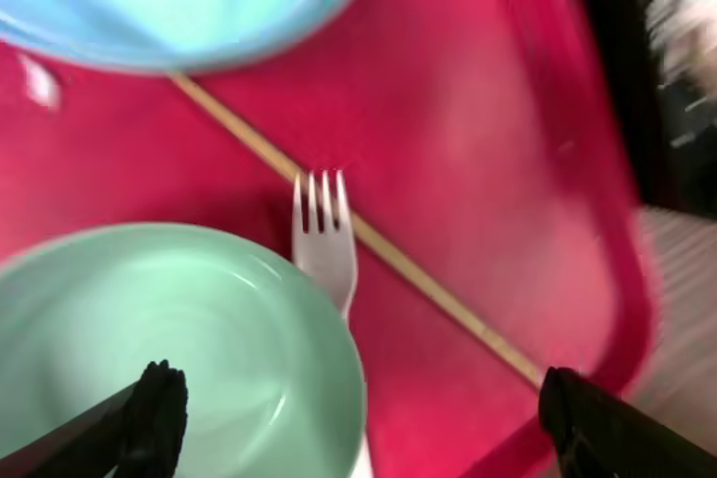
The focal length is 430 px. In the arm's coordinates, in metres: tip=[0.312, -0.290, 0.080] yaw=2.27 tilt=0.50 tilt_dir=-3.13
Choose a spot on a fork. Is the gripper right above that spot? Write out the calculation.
Fork: pixel (323, 247)
Where the gripper would land: (310, 326)
Offset right in the image ≈ 0.009 m
Offset up in the image ≈ 0.025 m
Image right, in the arm's axes = (cos(yaw), sin(yaw)) = (cos(2.27), sin(2.27)) = (-0.644, 0.765)
Image up, in the arm's axes = (-sin(yaw), cos(yaw)) = (-0.765, -0.644)
Move = offset right × image right + offset up × image up = 0.009 × (-0.644, 0.765) + 0.025 × (-0.765, -0.644) = (-0.025, -0.009) m
New position = tip + move = (0.312, -0.290) + (-0.025, -0.009) = (0.287, -0.299) m
Length of the move = √((-0.025)² + (-0.009)²) = 0.027 m
Lined up (within 0.02 m)? 0.027 ≥ 0.02, so no
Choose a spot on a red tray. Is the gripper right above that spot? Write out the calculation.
Red tray: pixel (438, 97)
Where the gripper would land: (310, 326)
Offset right in the image ≈ 0.062 m
Offset up in the image ≈ 0.089 m
Image right, in the arm's axes = (cos(yaw), sin(yaw)) = (cos(2.27), sin(2.27)) = (-0.644, 0.765)
Image up, in the arm's axes = (-sin(yaw), cos(yaw)) = (-0.765, -0.644)
Move = offset right × image right + offset up × image up = 0.062 × (-0.644, 0.765) + 0.089 × (-0.765, -0.644) = (-0.108, -0.010) m
New position = tip + move = (0.312, -0.290) + (-0.108, -0.010) = (0.204, -0.300) m
Length of the move = √((-0.108)² + (-0.010)²) = 0.108 m
Lined up (within 0.02 m)? 0.108 ≥ 0.02, so no
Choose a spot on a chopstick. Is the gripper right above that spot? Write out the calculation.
Chopstick: pixel (274, 157)
Where the gripper would land: (310, 326)
Offset right in the image ≈ -0.009 m
Offset up in the image ≈ 0.060 m
Image right, in the arm's axes = (cos(yaw), sin(yaw)) = (cos(2.27), sin(2.27)) = (-0.644, 0.765)
Image up, in the arm's axes = (-sin(yaw), cos(yaw)) = (-0.765, -0.644)
Move = offset right × image right + offset up × image up = -0.009 × (-0.644, 0.765) + 0.060 × (-0.765, -0.644) = (-0.040, -0.046) m
New position = tip + move = (0.312, -0.290) + (-0.040, -0.046) = (0.272, -0.336) m
Length of the move = √((-0.040)² + (-0.046)²) = 0.061 m
Lined up (within 0.02 m)? 0.061 ≥ 0.02, so no
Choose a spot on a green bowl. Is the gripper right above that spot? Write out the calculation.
Green bowl: pixel (125, 296)
Where the gripper would land: (310, 326)
Offset right in the image ≈ -0.061 m
Offset up in the image ≈ 0.010 m
Image right, in the arm's axes = (cos(yaw), sin(yaw)) = (cos(2.27), sin(2.27)) = (-0.644, 0.765)
Image up, in the arm's axes = (-sin(yaw), cos(yaw)) = (-0.765, -0.644)
Move = offset right × image right + offset up × image up = -0.061 × (-0.644, 0.765) + 0.010 × (-0.765, -0.644) = (0.032, -0.053) m
New position = tip + move = (0.312, -0.290) + (0.032, -0.053) = (0.344, -0.343) m
Length of the move = √(0.032² + (-0.053)²) = 0.062 m
Lined up (within 0.02 m)? 0.062 ≥ 0.02, so no
